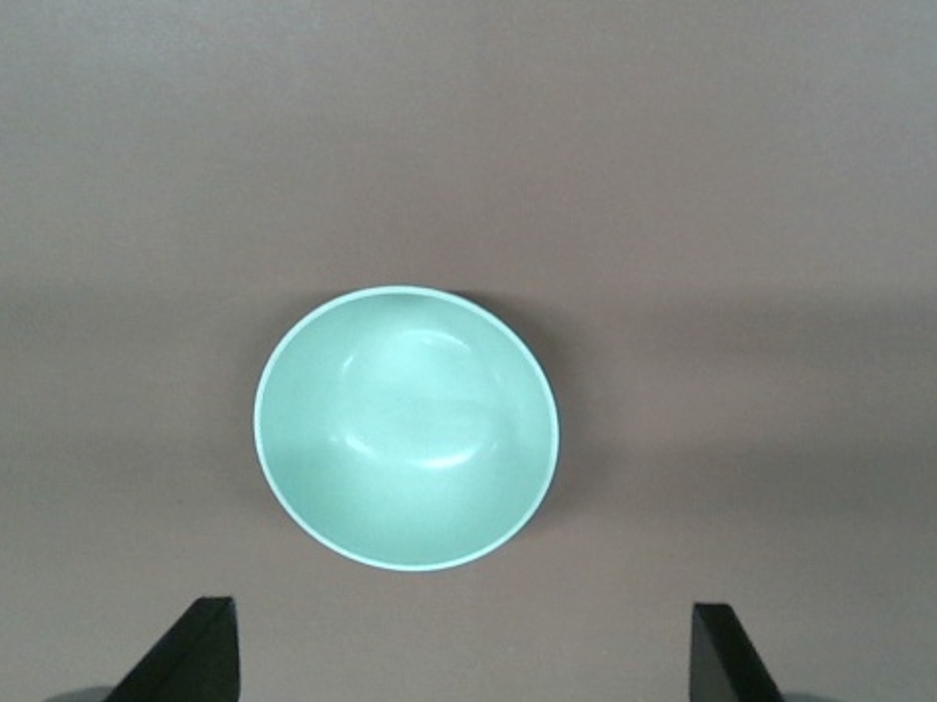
does the gripper need to shift right to line up with the blue bowl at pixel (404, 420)
Format: JSON
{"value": false}
Distance of the blue bowl from the lens, in inches? Format: JSON
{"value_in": 15.3}
